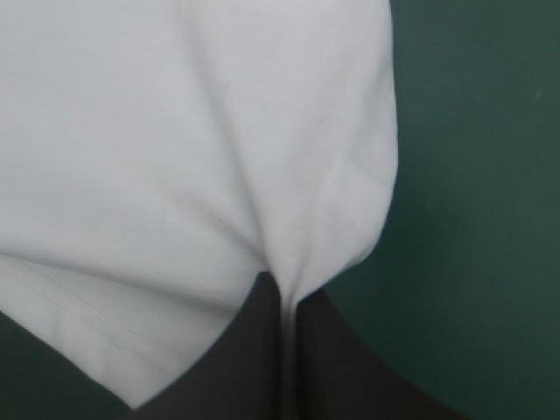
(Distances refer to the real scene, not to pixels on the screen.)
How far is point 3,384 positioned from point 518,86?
1.282 ft

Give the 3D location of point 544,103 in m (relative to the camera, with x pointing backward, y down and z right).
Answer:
(-0.224, -0.044, 0.136)

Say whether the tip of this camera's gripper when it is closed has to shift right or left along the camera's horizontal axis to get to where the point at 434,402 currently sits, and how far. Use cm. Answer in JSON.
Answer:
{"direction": "right", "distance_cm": 2.1}

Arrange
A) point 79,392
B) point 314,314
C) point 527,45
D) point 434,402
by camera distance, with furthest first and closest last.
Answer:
point 79,392 > point 527,45 > point 314,314 > point 434,402

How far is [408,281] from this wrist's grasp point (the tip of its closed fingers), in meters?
0.14

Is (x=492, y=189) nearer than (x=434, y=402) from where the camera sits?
No

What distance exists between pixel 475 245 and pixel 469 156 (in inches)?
1.90

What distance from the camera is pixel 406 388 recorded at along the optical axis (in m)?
0.07

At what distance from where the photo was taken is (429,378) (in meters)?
0.24

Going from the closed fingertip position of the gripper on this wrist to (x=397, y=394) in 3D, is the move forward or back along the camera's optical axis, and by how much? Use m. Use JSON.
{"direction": "back", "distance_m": 0.057}

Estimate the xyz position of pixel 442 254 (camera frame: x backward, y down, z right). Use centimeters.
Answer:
(-23.9, 3.6, 8.9)

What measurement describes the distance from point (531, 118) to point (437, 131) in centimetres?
4.6

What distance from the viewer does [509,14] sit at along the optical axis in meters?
0.23

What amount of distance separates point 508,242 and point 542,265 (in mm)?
19

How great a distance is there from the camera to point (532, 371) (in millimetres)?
230

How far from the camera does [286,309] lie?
102 mm

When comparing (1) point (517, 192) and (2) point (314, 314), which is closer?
(2) point (314, 314)

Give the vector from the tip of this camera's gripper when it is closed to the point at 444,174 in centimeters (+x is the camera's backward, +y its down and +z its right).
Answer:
(-11.5, -4.0, 8.8)

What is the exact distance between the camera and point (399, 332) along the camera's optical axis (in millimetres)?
246

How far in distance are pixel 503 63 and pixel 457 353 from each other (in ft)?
0.52

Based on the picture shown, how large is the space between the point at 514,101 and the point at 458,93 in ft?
0.09

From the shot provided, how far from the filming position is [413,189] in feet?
0.79

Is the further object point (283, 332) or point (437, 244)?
point (437, 244)

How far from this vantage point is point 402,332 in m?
0.25

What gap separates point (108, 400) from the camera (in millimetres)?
296

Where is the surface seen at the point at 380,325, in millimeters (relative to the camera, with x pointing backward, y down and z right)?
(-249, 78, 57)

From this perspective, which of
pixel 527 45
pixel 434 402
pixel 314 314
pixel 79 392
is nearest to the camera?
pixel 434 402
